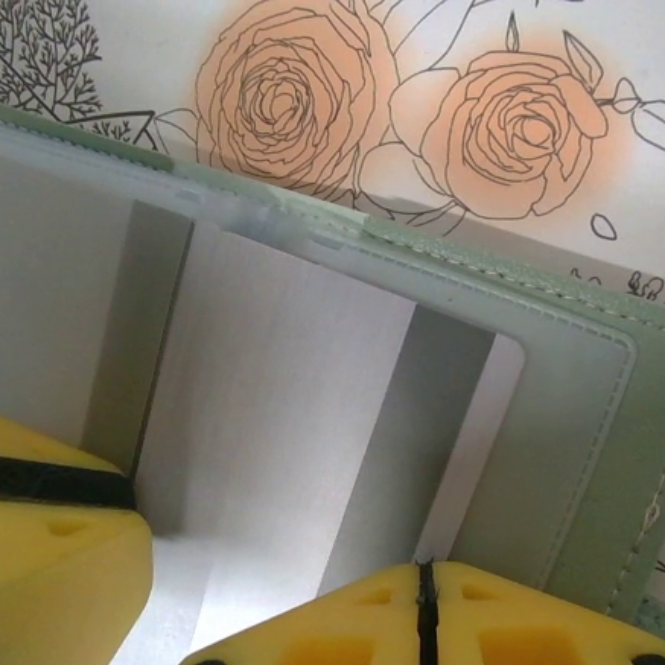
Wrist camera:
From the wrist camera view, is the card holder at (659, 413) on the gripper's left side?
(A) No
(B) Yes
A
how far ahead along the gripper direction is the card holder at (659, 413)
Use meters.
0.007 m
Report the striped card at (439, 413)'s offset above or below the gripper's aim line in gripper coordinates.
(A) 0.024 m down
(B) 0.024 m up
B
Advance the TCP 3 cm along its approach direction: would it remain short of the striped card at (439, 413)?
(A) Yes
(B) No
B
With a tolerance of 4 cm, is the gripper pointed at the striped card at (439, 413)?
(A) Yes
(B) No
A
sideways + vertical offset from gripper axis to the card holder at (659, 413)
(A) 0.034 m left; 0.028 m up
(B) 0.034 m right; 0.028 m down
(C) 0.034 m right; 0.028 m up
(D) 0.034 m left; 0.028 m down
C
